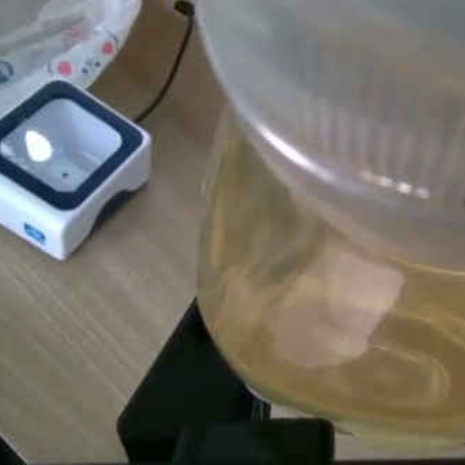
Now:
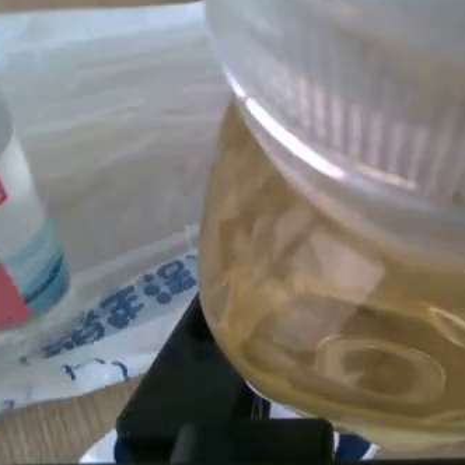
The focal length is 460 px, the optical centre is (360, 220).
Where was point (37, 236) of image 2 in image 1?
out of view
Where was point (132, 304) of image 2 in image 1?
out of view
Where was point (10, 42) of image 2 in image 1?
out of view
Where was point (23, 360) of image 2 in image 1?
out of view
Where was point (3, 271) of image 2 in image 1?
out of view
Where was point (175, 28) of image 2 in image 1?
out of view
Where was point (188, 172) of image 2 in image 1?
out of view
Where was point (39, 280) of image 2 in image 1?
out of view
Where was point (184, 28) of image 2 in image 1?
out of view
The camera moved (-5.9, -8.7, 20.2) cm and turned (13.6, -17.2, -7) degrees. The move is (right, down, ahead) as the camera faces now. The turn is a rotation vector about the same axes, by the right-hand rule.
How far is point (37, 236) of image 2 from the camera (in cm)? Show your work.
Match in image 1: out of view, so can't triangulate
Estimated depth: about 19.8 cm
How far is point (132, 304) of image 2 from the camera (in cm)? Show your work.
Match in image 1: out of view, so can't triangulate
Estimated depth: about 27.7 cm
